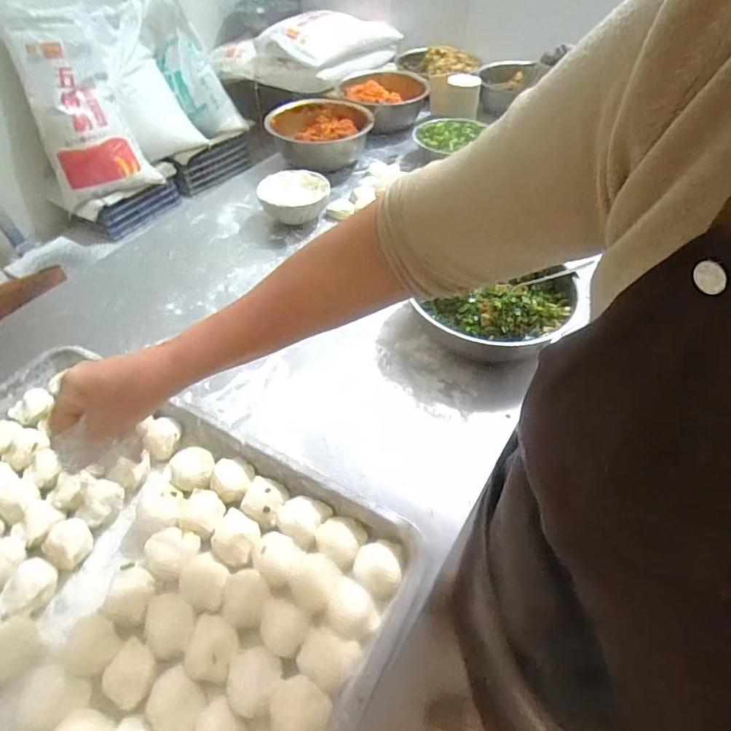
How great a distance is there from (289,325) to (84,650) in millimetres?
360

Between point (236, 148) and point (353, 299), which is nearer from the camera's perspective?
point (353, 299)

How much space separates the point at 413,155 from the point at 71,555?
102.3cm

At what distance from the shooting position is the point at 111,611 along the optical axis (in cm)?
43.1

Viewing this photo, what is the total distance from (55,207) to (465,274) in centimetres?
223.9

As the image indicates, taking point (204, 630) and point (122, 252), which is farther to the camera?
point (122, 252)

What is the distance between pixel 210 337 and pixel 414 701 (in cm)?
99.7

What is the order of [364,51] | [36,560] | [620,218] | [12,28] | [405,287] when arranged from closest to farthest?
[620,218]
[405,287]
[36,560]
[12,28]
[364,51]

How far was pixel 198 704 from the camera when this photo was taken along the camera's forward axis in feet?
1.301

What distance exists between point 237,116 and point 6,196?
106.1 centimetres

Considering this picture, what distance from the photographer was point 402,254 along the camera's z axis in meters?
0.336

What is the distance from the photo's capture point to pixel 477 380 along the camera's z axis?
634 millimetres

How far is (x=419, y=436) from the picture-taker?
58.9 cm

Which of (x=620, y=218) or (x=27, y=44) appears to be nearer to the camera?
(x=620, y=218)

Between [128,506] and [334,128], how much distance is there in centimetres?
89.9

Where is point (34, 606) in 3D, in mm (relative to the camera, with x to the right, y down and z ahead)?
(-324, 236, 441)

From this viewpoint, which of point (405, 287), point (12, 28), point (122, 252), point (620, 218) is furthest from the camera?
point (12, 28)

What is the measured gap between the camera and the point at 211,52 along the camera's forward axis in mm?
2260

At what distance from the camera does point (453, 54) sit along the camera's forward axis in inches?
48.66

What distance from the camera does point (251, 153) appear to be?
2.307 meters

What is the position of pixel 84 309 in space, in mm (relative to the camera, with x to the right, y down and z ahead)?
(-466, -94, 749)

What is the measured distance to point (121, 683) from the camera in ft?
1.323

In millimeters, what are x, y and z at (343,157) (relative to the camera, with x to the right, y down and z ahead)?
(-54, -504, 1093)
